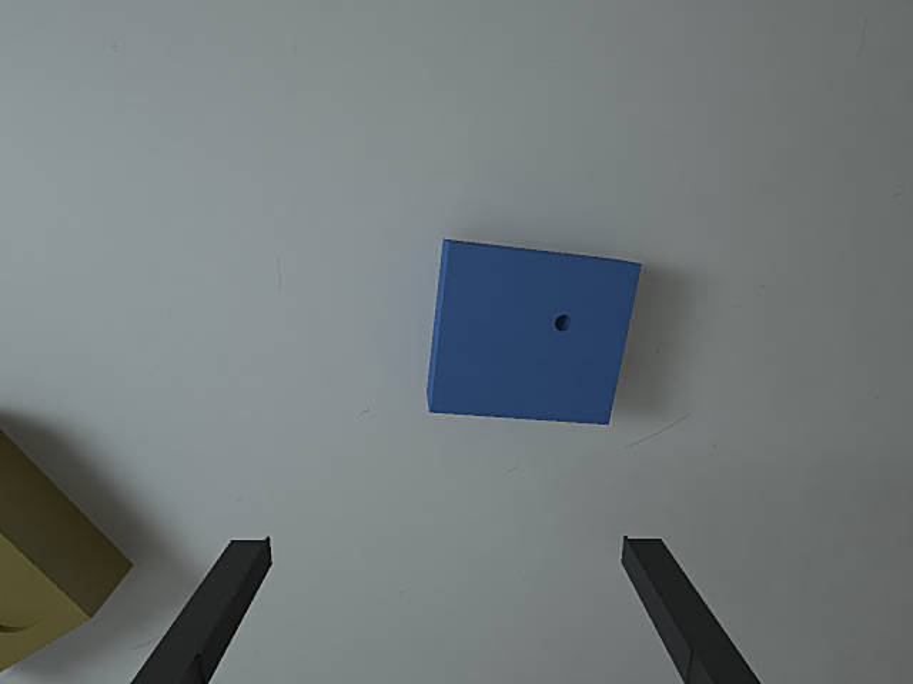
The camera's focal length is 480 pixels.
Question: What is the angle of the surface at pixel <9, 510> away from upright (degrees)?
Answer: 0 degrees

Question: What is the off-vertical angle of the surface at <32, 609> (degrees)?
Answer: 90 degrees

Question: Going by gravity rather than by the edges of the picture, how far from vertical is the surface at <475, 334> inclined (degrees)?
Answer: 90 degrees

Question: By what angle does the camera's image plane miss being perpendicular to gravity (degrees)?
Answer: 15 degrees

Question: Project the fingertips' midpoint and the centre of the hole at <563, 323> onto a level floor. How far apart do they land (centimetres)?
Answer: 8cm

